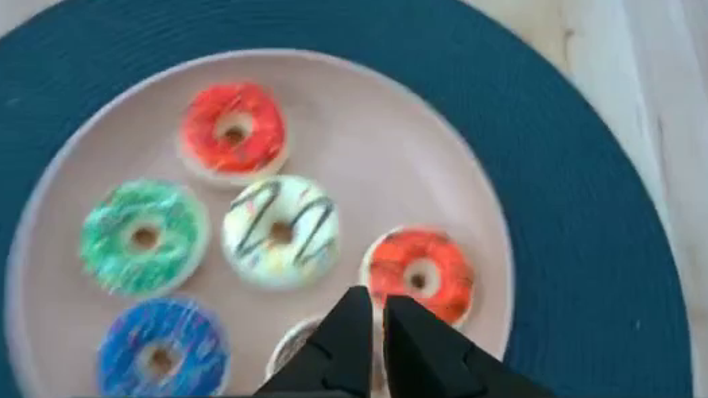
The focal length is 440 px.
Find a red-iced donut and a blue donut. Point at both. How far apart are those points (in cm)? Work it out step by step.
Red-iced donut: at (232, 149), depth ~ 18.5 cm
Blue donut: at (163, 351), depth ~ 16.1 cm
Gap in the image plane ~ 8.2 cm
Depth gap = 18.5 - 16.1 = 2.4 cm
Distance = sqrt(gap in the image plane**2 + depth gap**2) = sqrt(8.2**2 + 2.4**2) = 8.5 cm
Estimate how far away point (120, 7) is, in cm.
22.9
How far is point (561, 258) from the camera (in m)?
0.22
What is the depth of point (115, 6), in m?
0.23
